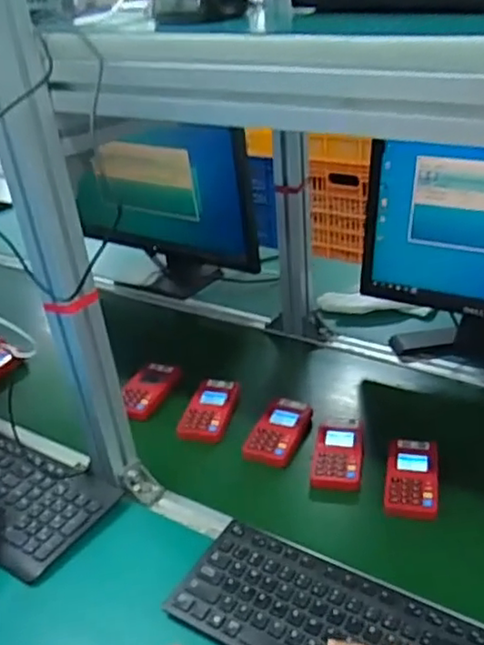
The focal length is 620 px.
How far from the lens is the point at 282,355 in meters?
1.088

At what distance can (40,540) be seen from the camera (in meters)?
0.687

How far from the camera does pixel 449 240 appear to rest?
2.996 feet

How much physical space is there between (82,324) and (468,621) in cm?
48.2

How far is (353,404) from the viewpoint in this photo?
1012 mm

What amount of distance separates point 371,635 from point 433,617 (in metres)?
0.061

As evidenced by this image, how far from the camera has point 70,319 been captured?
2.162 feet

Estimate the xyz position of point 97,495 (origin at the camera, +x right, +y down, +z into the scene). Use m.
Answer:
(-0.172, 0.207, 0.738)

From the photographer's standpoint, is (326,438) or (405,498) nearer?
(405,498)

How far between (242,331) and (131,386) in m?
0.258

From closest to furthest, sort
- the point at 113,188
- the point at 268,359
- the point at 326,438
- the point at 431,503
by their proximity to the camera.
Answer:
the point at 431,503 → the point at 326,438 → the point at 268,359 → the point at 113,188

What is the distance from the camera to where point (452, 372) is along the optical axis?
3.067 ft

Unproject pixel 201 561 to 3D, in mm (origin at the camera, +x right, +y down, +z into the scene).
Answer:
(-42, 248, 626)

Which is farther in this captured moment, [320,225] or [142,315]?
[320,225]

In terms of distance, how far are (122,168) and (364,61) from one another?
737 millimetres

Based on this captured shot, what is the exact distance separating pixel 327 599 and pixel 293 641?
0.054 m

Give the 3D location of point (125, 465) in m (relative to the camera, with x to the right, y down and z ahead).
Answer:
(-0.140, 0.173, 0.747)

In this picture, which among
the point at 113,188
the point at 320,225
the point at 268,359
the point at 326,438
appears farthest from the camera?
the point at 320,225

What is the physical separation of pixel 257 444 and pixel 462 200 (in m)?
0.445

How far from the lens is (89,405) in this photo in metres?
0.695

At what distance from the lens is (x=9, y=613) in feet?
2.024

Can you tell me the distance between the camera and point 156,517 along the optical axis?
0.719 meters

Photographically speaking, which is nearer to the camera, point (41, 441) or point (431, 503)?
point (431, 503)
